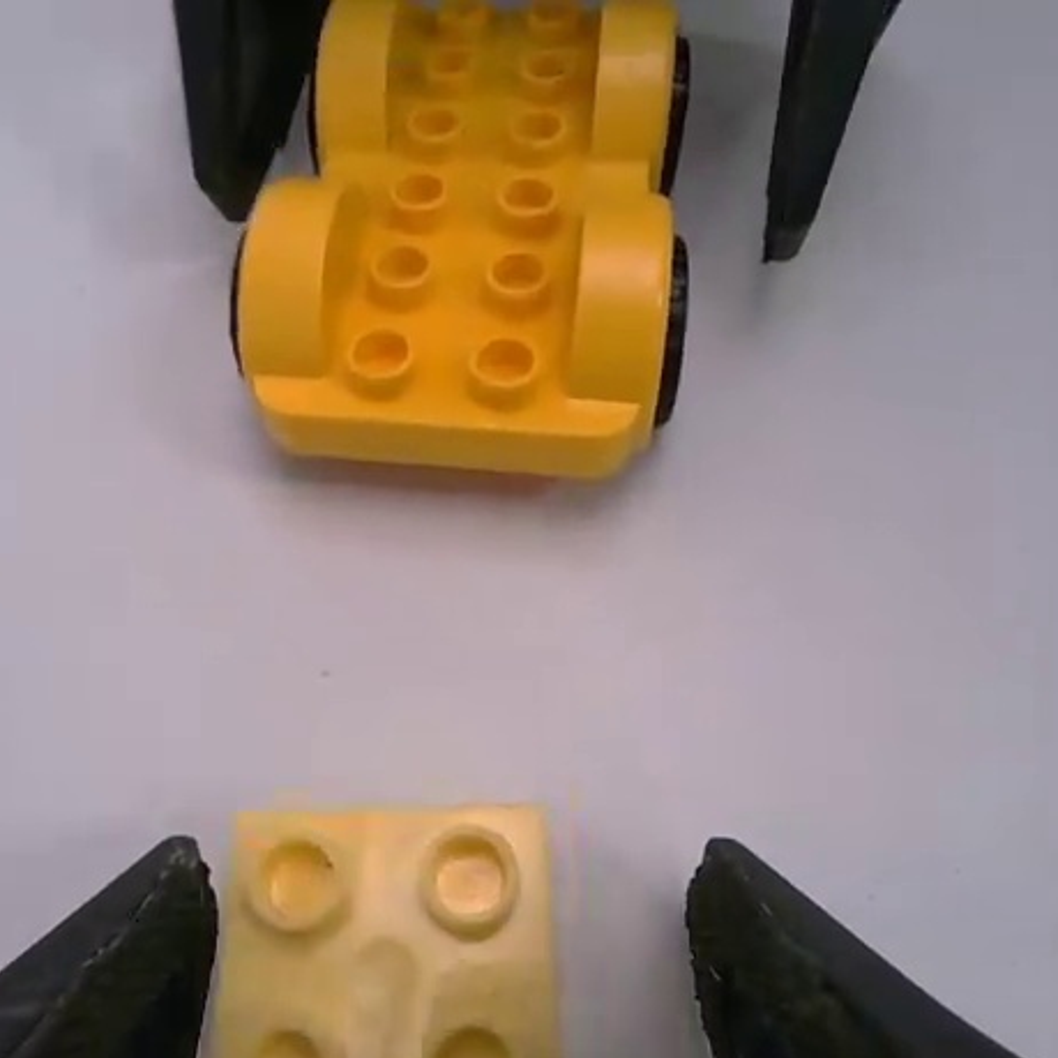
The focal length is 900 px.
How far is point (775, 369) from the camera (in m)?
0.144
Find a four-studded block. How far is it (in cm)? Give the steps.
Location: (383, 960)
Endpoints: (217, 955), (554, 955)
Size in pixels = 554 - 217 = 337 px
True size: about 3.2 cm
Distance from the camera = focal length * true size / size in pixels = 900 * 3.2 / 337 = 8.5 cm
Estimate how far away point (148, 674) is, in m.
0.122
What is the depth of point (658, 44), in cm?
13.6
